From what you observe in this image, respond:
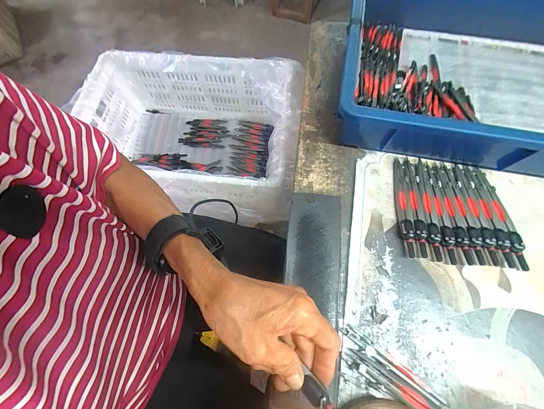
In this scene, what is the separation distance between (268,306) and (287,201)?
0.355 m

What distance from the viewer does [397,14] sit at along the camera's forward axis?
15.51 inches

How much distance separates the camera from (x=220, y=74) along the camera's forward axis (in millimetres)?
594

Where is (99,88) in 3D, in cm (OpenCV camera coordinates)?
(-40.5, -27.3, 56.2)

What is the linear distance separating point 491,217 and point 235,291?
308mm

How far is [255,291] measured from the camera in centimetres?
17.5

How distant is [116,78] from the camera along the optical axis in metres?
0.606

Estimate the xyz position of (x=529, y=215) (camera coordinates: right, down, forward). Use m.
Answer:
(0.312, 0.014, 0.289)

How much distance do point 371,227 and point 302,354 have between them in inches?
6.36

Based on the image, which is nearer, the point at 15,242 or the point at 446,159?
the point at 15,242

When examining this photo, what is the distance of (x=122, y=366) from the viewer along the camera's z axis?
0.243m

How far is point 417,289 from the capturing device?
0.260 m

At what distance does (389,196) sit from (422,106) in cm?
13.0

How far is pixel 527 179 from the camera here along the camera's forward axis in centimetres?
30.7

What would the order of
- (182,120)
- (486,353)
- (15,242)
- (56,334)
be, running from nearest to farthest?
(15,242), (56,334), (486,353), (182,120)

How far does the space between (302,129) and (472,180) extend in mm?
226

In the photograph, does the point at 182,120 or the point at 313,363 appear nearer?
the point at 313,363

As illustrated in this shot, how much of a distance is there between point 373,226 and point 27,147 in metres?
0.331

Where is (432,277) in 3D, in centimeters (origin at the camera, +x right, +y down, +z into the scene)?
(17.8, 8.0, 26.4)

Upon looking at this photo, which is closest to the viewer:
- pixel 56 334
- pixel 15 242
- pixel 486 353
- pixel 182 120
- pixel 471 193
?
pixel 15 242

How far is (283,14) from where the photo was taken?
1.118 m

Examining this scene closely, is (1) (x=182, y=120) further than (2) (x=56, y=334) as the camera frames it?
Yes

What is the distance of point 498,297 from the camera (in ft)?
0.842
